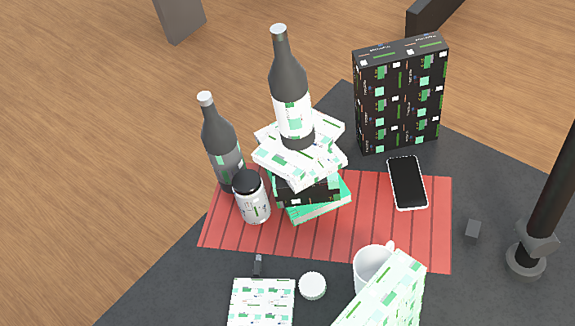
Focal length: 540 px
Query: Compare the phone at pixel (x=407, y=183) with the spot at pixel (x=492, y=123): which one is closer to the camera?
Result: phone at pixel (x=407, y=183)
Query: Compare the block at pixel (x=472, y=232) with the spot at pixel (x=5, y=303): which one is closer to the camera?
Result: block at pixel (x=472, y=232)
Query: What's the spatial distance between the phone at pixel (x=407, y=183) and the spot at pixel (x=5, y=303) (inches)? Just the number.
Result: 60.0
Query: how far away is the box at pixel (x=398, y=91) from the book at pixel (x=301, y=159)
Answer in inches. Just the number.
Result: 10.2
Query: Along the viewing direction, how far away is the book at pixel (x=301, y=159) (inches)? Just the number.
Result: 45.2
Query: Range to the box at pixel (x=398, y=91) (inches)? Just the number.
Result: 46.2
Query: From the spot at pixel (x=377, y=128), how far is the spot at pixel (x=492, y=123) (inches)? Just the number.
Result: 41.8
